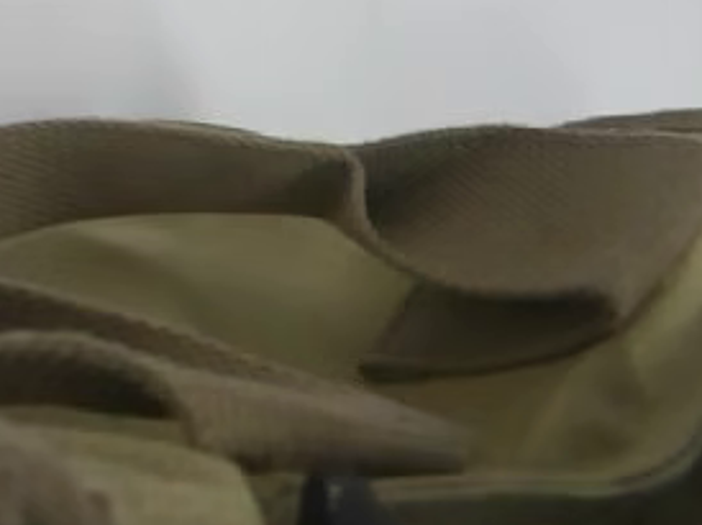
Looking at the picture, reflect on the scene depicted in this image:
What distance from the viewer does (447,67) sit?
41.2 cm

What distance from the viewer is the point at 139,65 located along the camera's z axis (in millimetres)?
311

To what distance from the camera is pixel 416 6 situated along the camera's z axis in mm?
405

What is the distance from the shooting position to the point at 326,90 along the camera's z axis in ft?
1.19

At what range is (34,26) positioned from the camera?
0.29 meters

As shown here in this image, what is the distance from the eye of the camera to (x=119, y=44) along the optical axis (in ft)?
1.00

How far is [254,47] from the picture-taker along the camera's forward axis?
13.52 inches

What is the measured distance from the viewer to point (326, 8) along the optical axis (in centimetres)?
37.0
